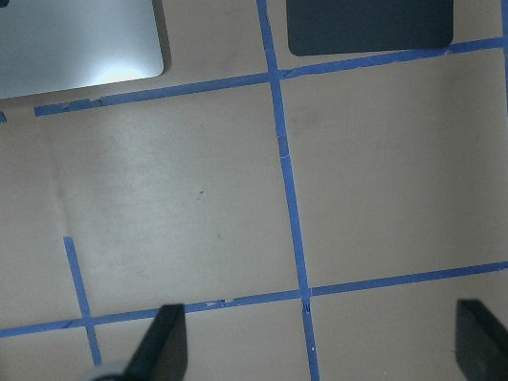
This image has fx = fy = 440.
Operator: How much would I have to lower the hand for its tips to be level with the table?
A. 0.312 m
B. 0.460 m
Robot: A. 0.312 m
